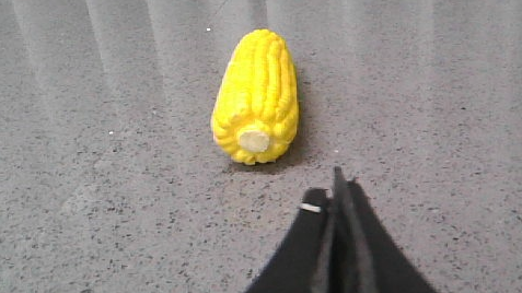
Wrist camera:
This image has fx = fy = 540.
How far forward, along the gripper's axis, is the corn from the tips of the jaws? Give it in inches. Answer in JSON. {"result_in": 7.1}
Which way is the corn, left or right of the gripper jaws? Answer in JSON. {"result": "left"}
